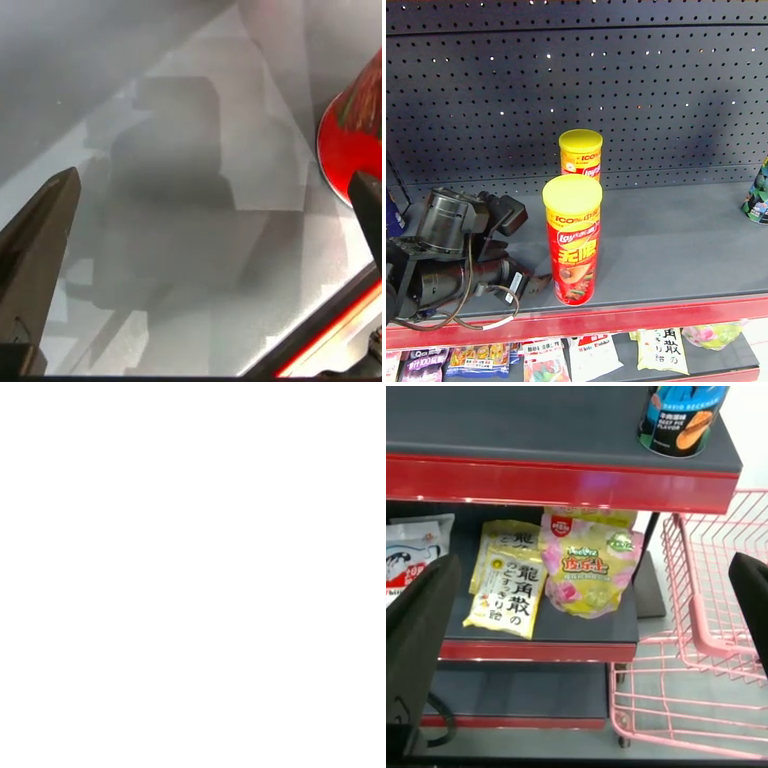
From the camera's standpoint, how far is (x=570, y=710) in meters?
0.98

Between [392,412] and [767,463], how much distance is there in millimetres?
2173

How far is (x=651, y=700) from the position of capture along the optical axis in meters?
1.08

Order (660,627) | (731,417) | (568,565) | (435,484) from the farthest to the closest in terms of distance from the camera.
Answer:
(731,417), (660,627), (568,565), (435,484)

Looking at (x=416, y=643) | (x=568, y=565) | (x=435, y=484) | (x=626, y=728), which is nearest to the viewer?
(x=416, y=643)

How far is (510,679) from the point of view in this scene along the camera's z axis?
1.01 meters

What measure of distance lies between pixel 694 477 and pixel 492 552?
1.614ft

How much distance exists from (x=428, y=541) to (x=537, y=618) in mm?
273

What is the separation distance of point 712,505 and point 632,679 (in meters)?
0.85

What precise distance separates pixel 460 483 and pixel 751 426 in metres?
2.39

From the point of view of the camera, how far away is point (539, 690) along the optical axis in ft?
3.28

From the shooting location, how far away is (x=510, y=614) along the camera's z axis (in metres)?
0.66

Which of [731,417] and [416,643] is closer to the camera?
[416,643]

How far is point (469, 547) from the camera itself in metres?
0.75

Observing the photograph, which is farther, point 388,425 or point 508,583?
point 508,583

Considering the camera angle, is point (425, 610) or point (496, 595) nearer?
point (425, 610)

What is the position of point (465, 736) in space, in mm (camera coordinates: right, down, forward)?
(-331, 470, 1001)

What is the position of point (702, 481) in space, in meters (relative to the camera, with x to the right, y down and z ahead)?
(0.116, -0.088, 0.327)

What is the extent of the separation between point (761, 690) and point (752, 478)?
1.25m

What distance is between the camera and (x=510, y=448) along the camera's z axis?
0.999 feet

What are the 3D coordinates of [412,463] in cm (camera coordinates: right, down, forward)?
(-14.5, -9.9, 29.7)

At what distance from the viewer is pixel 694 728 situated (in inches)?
41.41

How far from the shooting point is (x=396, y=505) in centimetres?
74.6
